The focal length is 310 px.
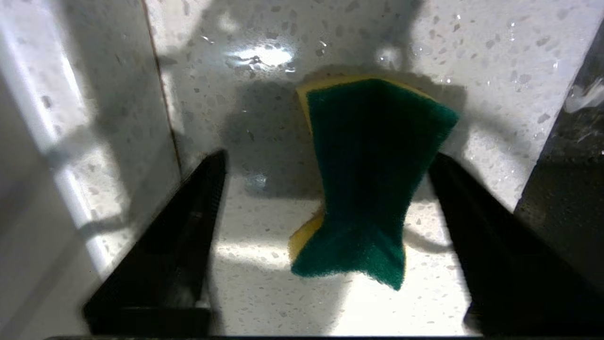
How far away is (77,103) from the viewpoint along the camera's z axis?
0.090 meters

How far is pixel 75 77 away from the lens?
8.7cm

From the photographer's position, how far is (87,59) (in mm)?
90

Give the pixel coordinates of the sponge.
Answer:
(366, 184)

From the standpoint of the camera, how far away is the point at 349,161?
0.089 metres

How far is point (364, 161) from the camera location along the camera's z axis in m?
0.088

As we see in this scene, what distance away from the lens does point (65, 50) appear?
0.084m
